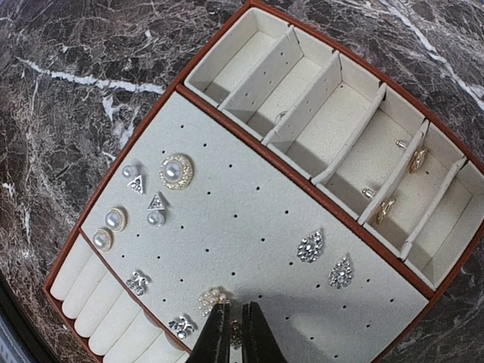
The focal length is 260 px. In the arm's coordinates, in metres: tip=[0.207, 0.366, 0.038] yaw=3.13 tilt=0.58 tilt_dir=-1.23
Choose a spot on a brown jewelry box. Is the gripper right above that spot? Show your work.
Brown jewelry box: pixel (177, 86)
Spot straight below the gripper: (238, 309)
Error right in the picture ≈ -0.028 m
Error up in the picture ≈ 0.099 m
Picture right, in the arm's axes = (cos(yaw), sin(yaw)) = (cos(3.13), sin(3.13)) = (-1.000, 0.012)
Picture up, in the arm's axes = (-sin(yaw), cos(yaw)) = (-0.012, -1.000)
Move = error right × picture right + error up × picture up = -0.028 × (-1.000, 0.012) + 0.099 × (-0.012, -1.000) = (0.027, -0.099) m
New position = tip + move = (0.207, 0.366) + (0.027, -0.099) = (0.234, 0.267) m
Length of the move = √(0.027² + (-0.099)²) = 0.103 m
Lined up (within 0.02 m)? 0.103 ≥ 0.02, so no
